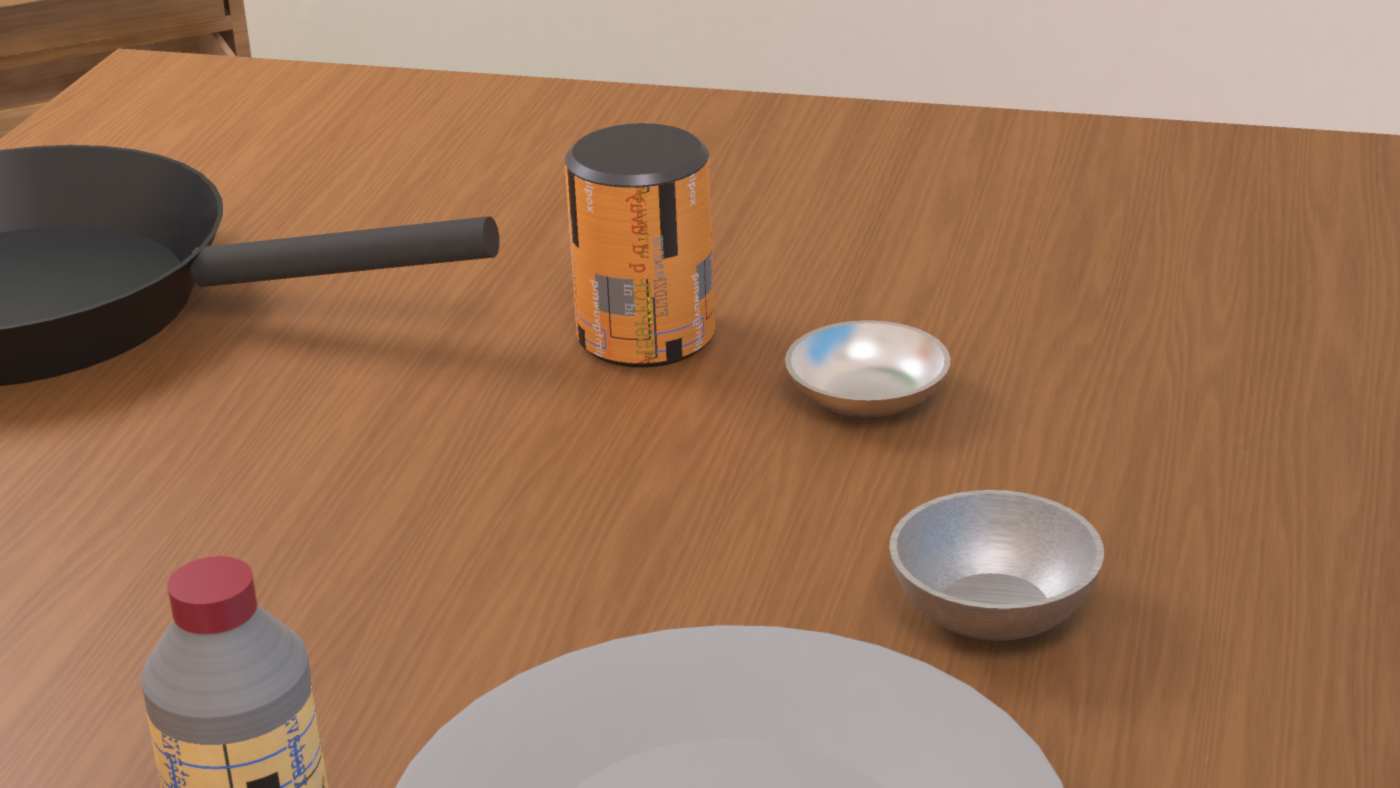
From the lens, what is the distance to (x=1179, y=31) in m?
3.41

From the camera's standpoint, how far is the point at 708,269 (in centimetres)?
117.6

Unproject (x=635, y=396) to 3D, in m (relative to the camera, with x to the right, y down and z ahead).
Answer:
(-0.033, 0.001, 1.156)

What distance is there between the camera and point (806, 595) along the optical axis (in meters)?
1.00

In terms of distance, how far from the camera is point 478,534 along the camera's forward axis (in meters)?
1.05

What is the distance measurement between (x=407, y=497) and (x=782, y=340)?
235 millimetres

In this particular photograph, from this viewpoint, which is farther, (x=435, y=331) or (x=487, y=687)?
(x=435, y=331)

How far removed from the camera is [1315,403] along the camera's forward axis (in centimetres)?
112.7

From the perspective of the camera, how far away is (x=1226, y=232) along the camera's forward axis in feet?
4.26

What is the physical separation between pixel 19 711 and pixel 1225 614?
51.3cm

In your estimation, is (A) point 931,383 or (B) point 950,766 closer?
(B) point 950,766

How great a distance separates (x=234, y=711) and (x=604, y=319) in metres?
0.42

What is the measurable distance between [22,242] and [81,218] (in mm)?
38

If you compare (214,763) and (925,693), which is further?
(925,693)

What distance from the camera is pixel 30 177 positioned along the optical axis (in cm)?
134.8

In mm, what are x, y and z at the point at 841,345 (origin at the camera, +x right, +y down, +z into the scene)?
(73, -25, 1168)

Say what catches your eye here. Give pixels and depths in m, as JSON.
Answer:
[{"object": "bowl", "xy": [867, 367], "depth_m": 1.164}]

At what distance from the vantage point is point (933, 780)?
87.1 cm
